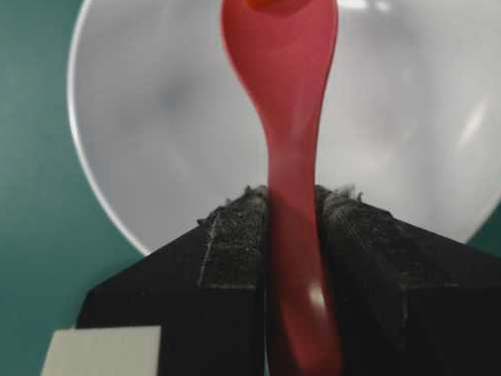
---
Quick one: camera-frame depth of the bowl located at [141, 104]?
244 mm
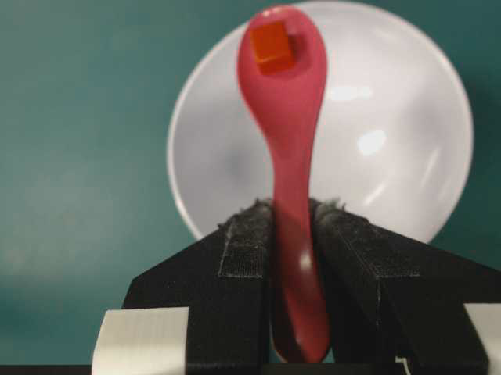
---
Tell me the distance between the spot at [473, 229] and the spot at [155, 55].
241 mm
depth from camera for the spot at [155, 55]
365 mm
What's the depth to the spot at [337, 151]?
306 mm
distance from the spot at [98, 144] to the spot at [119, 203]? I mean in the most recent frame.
48 mm
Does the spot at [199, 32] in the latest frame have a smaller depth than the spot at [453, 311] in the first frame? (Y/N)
N
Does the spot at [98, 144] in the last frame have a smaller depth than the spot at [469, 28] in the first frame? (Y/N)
N
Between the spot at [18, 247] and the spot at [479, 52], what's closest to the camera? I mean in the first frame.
the spot at [479, 52]
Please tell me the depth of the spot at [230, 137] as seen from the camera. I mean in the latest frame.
299 mm
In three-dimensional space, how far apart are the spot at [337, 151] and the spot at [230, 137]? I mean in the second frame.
65 mm
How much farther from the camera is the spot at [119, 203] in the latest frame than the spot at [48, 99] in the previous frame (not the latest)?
51 mm
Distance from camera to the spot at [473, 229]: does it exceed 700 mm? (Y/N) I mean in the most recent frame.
N
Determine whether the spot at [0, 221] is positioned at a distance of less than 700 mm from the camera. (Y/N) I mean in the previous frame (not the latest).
Y
